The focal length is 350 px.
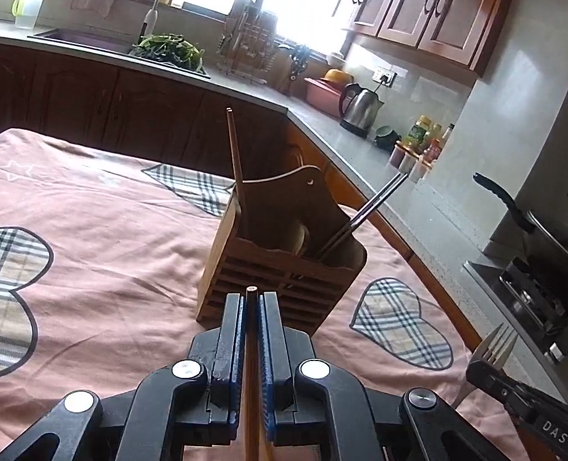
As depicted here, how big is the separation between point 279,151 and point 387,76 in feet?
2.674

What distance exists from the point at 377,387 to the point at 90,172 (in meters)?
0.527

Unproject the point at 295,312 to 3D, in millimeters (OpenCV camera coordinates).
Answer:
(14, 90, 381)

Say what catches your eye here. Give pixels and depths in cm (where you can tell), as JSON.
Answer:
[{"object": "kettle", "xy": [361, 109], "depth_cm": 155.5}, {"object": "sink", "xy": [95, 38]}, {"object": "brown wooden chopstick", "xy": [250, 436]}, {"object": "slatted wooden utensil holder", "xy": [282, 267], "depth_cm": 34.1}, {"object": "stove", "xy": [525, 303], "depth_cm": 67.6}]

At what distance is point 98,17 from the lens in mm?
1333

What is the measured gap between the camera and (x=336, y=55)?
196.2cm

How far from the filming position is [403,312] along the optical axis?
1.785 feet

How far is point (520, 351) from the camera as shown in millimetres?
500

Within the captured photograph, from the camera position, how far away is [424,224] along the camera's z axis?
0.845 meters

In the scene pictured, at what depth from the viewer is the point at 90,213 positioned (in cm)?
41.7

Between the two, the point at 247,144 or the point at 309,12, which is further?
the point at 309,12

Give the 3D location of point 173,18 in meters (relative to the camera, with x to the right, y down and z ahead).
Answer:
(-0.540, -1.083, 1.484)

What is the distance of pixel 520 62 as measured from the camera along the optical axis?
31.53 inches

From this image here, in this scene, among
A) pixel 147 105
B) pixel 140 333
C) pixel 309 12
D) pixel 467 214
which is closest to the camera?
pixel 140 333

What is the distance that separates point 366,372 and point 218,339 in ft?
1.208

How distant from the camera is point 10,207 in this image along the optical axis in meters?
0.344

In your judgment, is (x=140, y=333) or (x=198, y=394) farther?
(x=140, y=333)

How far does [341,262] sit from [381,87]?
164.8 cm
